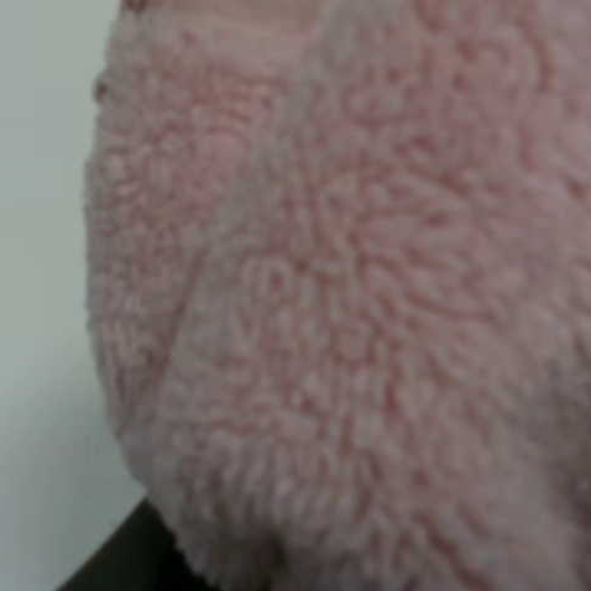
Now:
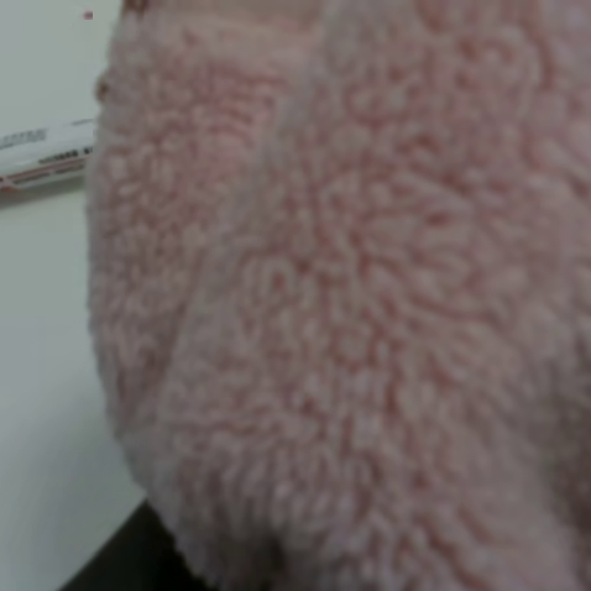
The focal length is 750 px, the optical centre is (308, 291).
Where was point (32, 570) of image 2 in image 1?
out of view
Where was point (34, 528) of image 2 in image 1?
out of view
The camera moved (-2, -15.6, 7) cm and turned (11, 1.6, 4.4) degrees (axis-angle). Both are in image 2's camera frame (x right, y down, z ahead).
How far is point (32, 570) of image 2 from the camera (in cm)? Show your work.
Match in image 1: out of view, so can't triangulate
Depth by eye ≈ 17.9 cm
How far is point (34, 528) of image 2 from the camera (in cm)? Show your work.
Match in image 1: out of view, so can't triangulate
Depth by eye ≈ 18.2 cm
